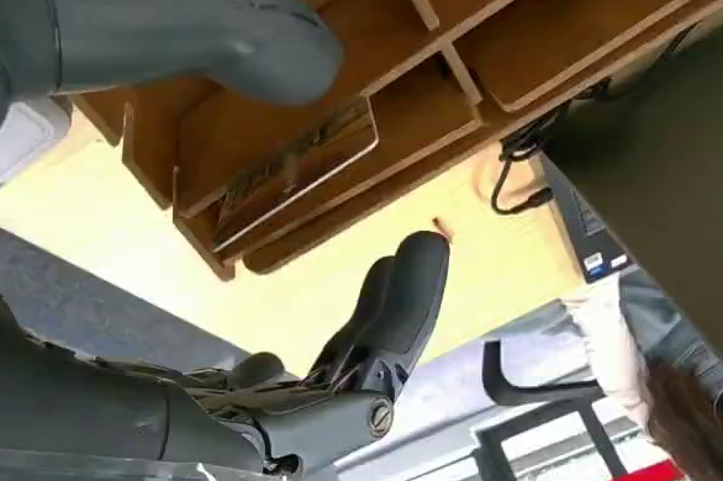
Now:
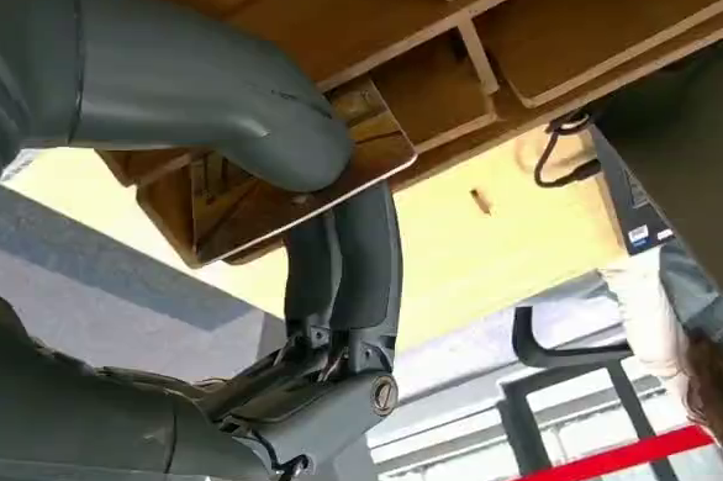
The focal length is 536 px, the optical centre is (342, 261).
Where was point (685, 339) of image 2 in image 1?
[645, 367]
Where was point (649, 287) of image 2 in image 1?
[611, 317]
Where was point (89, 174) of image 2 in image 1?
[61, 202]
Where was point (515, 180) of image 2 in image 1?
[473, 209]
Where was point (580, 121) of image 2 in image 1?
[529, 148]
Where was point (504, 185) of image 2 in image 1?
[462, 214]
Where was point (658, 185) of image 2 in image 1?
[601, 200]
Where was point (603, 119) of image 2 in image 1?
[551, 145]
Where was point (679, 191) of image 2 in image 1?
[620, 204]
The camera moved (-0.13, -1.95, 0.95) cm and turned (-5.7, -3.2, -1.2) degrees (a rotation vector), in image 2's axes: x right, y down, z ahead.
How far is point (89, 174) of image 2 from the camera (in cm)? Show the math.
Same point in image 1: (61, 202)
Lens distortion: small
Without the rotation = (61, 202) rotated by (5.7, 3.2, 1.2) degrees = (96, 144)
Disparity in y = 144 − 174 = -30 px
Pixels from centre = 144 − 261 = -117 px
Depth = (focal length × move down − pixels from centre × move ahead) / disparity = (536 × (-1.95) − (-117) × 0.95) / (-30) = (-1045.2 − (-111.15)) / (-30) = -934.05 / (-30) = 31.1 cm
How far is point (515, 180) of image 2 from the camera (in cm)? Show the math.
Same point in image 1: (473, 209)
Lens distortion: small
Without the rotation = (473, 209) rotated by (5.7, 3.2, 1.2) degrees = (509, 156)
Disparity in y = 156 − 180 = -24 px
Pixels from centre = 156 − 261 = -105 px
Depth = (focal length × move down − pixels from centre × move ahead) / disparity = (536 × (-1.95) − (-105) × 0.95) / (-24) = (-1045.2 − (-99.75)) / (-24) = -945.45 / (-24) = 39.4 cm
